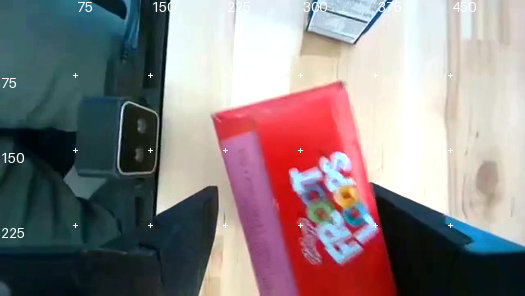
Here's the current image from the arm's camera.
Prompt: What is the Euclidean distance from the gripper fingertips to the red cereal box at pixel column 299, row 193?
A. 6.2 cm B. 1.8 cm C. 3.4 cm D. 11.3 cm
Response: C.

